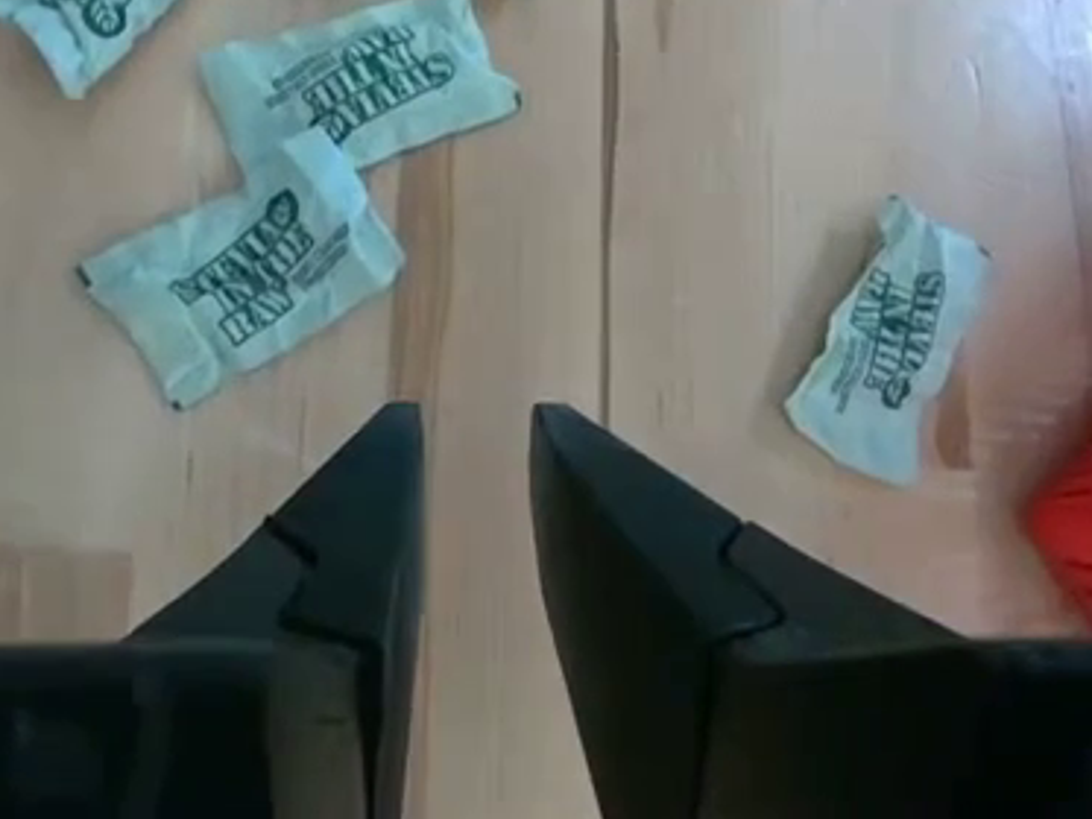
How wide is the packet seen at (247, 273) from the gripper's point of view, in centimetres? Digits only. 3.1
